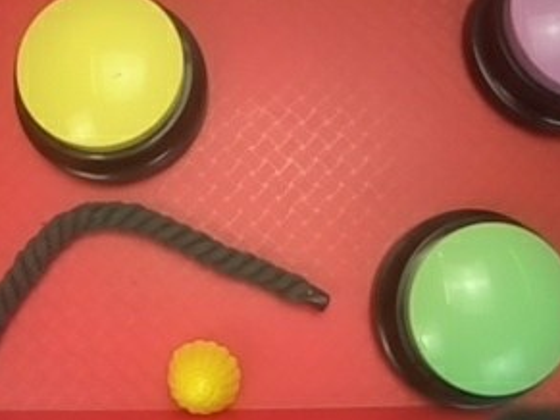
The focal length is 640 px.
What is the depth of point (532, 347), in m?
0.246
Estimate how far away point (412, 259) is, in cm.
26.1
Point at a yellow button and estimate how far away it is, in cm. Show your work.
Location: (102, 52)
Opposite edges: (16, 69), (185, 69)
Span in the image = 185 − 16 = 169 px
True span ≈ 7.0 cm
Depth = focal length × true span / span in the image = 640 × 7.0 / 169 = 26.5 cm
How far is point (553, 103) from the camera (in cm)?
27.4
